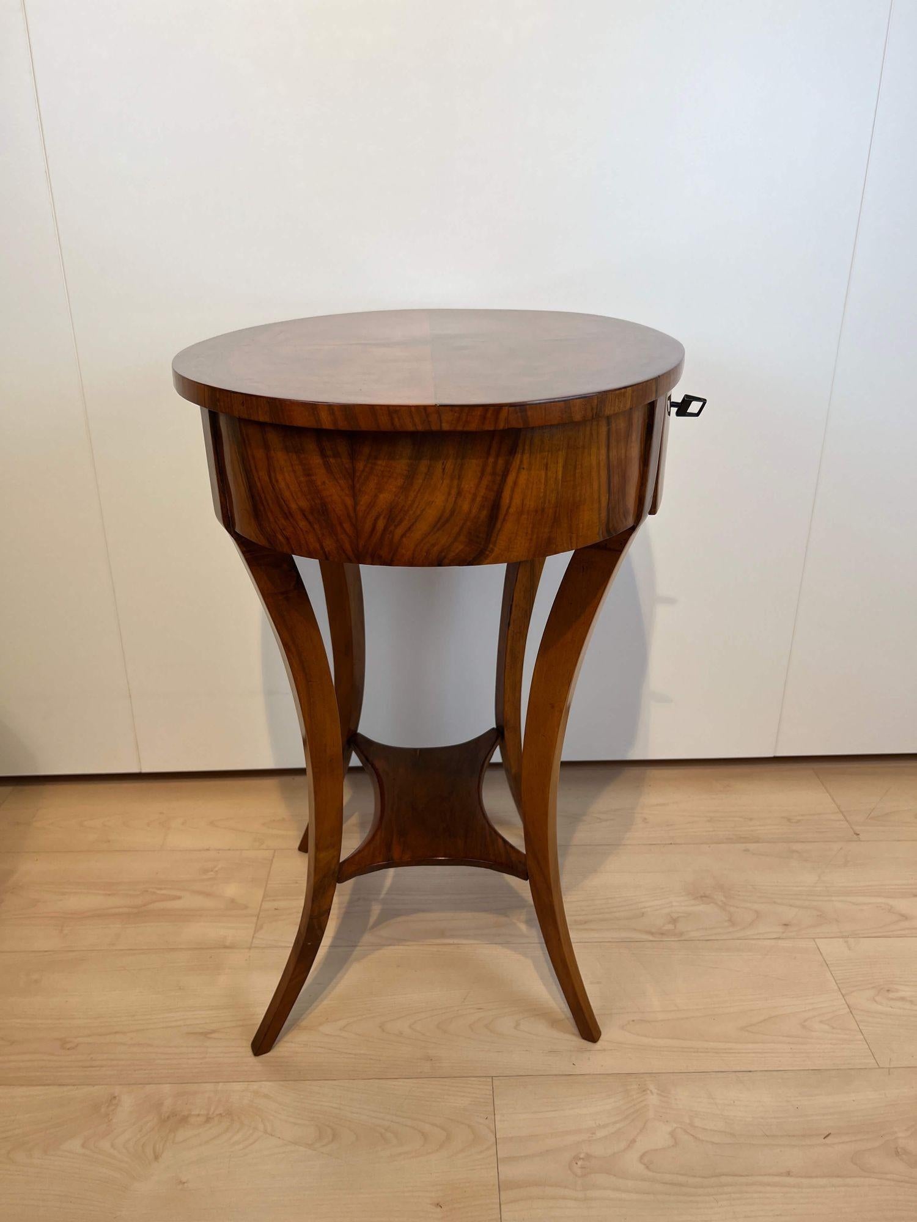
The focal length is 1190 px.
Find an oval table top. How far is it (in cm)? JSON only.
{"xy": [429, 368], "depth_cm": 117.9}
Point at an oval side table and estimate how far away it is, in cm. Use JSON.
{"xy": [435, 498], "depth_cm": 111.4}
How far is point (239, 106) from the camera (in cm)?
151.2
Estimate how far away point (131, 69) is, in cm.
149.3
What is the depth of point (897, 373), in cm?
170.4
